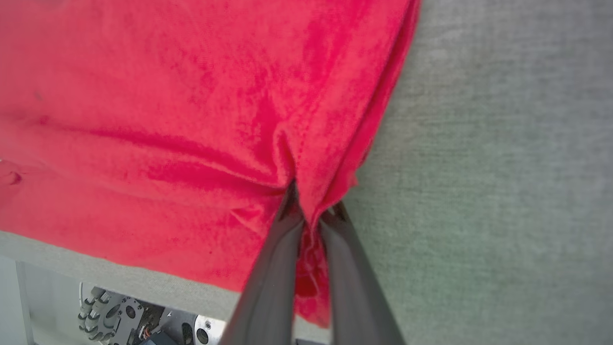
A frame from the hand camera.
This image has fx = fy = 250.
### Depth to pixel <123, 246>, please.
144 mm

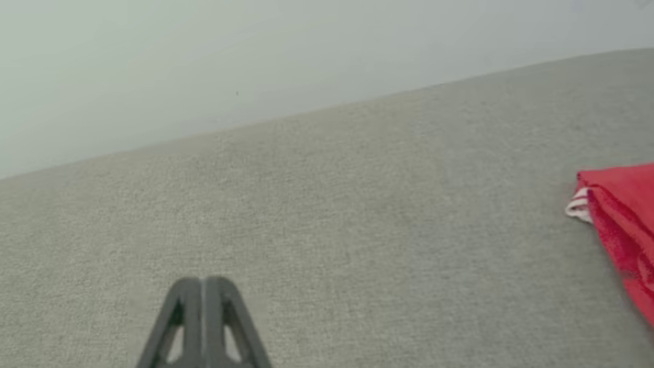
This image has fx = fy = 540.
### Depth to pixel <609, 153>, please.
376 mm

